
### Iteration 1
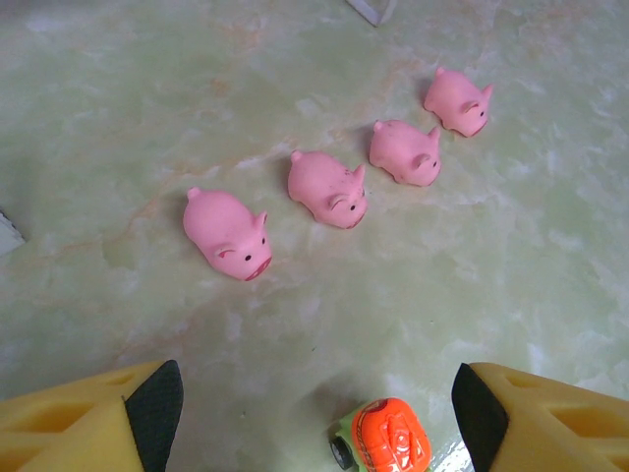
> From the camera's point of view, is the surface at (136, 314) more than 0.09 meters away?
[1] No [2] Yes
2
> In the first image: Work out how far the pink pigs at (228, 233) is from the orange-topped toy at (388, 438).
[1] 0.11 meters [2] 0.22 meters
1

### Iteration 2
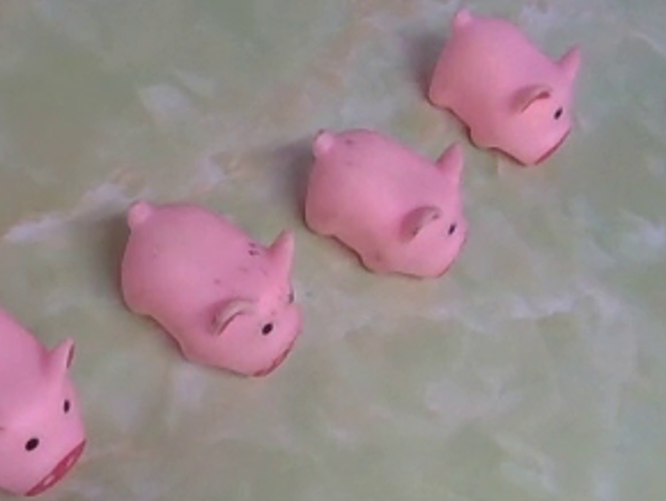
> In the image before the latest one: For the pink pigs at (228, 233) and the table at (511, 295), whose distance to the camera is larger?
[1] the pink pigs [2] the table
2
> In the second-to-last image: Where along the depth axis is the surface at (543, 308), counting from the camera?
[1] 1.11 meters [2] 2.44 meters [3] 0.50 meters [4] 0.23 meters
4

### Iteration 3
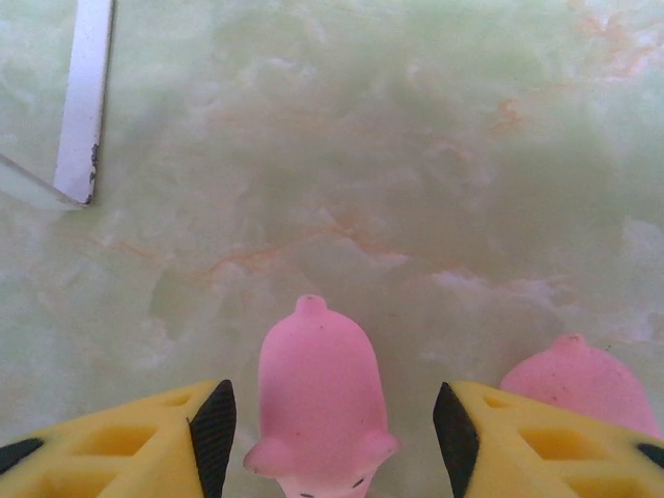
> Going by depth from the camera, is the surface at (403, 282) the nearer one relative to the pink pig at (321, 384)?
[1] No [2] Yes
1

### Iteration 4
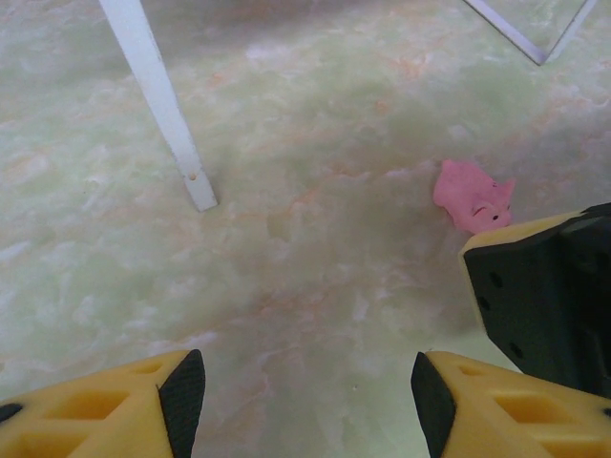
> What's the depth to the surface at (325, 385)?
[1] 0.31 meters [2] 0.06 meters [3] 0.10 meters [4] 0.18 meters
4
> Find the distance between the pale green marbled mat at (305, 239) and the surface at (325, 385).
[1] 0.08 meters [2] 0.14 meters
1
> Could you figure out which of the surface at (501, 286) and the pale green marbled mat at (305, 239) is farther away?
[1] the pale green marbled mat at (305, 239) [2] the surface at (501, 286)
1
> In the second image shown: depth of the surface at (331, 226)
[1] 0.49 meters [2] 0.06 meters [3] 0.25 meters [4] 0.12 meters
3

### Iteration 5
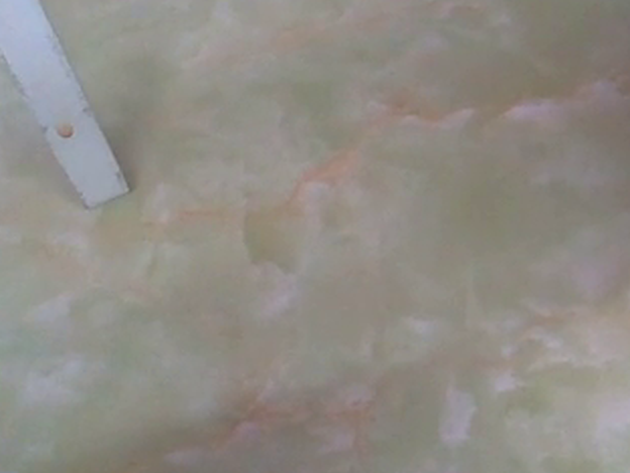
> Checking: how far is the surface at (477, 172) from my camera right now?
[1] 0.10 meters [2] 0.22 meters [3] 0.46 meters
2
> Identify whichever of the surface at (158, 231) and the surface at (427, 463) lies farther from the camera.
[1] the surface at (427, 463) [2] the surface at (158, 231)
2
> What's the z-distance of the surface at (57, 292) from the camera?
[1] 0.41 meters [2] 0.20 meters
2
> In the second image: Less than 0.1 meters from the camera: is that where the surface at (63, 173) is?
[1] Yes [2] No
2
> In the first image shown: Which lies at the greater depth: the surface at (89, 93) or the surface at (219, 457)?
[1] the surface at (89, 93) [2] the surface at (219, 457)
1
